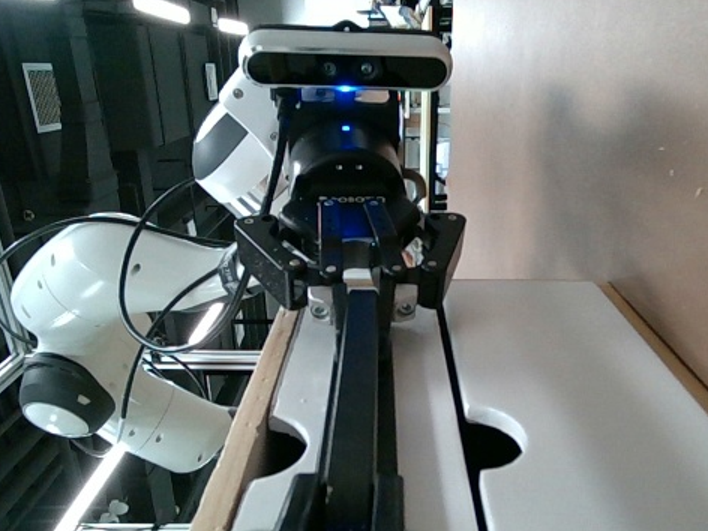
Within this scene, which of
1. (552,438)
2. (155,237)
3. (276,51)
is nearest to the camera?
(552,438)

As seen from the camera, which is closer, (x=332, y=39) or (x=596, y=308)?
(x=332, y=39)

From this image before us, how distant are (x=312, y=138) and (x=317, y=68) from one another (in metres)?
0.039

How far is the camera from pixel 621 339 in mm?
280

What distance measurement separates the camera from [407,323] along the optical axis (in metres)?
0.297

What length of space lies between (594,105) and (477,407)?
0.871ft

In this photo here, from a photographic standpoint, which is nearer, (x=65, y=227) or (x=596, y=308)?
(x=596, y=308)

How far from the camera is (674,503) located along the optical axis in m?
0.175

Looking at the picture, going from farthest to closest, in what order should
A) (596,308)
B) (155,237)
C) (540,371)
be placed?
(155,237) > (596,308) > (540,371)

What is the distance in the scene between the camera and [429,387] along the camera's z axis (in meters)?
0.239

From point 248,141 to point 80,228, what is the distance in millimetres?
225

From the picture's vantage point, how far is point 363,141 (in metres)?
0.319

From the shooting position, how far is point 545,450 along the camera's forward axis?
20.1cm

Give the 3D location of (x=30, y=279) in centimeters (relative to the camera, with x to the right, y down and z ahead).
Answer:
(-30.1, 1.4, 55.8)

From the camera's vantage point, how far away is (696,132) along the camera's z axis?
26.2cm

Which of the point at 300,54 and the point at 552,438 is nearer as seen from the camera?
the point at 552,438

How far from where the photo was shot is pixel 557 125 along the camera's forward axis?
0.486 meters

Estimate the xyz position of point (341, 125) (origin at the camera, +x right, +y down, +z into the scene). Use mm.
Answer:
(-7, -78, 329)

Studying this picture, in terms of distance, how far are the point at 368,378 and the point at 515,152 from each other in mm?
507

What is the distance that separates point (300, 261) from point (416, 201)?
10.5cm

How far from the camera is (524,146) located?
602 mm

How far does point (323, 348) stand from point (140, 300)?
313mm

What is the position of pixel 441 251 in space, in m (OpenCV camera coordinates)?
(0.045, -0.007, 0.294)
